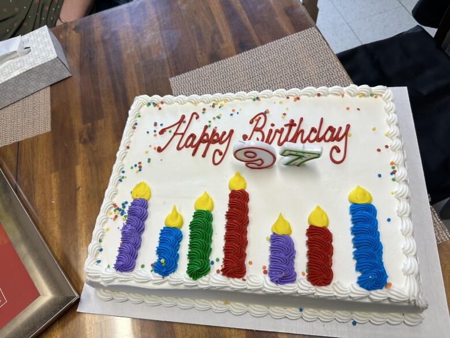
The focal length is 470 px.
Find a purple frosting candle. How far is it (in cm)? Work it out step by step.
Pixel: (132, 229)
Edges: (122, 271), (144, 183)
Size in pixels = √((144 − 122)² + (271 − 183)²) = 91 px
Physical size ≈ 12.3 cm
Depth = focal length × physical size ÷ size in pixels = 470 × 12.3 ÷ 91 = 63.5 cm
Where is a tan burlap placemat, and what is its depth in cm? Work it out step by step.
Pixel: (269, 67)
Edges: (170, 83), (336, 59)
Size in pixels = √((336 − 170)² + (83 − 59)²) = 168 px
Physical size ≈ 28.7 cm
Depth = focal length × physical size ÷ size in pixels = 470 × 28.7 ÷ 168 = 80.3 cm
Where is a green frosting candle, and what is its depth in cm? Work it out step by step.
Pixel: (200, 238)
Edges: (195, 279), (205, 193)
Size in pixels = √((205 − 195)² + (279 − 193)²) = 87 px
Physical size ≈ 11.3 cm
Depth = focal length × physical size ÷ size in pixels = 470 × 11.3 ÷ 87 = 61.0 cm
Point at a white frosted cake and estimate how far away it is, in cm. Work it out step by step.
Pixel: (262, 208)
Edges: (103, 203), (410, 210)
Size in pixels = √((410 − 103)² + (210 − 203)²) = 307 px
Physical size ≈ 40.9 cm
Depth = focal length × physical size ÷ size in pixels = 470 × 40.9 ÷ 307 = 62.6 cm
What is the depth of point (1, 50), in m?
0.82
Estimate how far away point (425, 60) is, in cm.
78.0
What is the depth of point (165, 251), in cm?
60.9
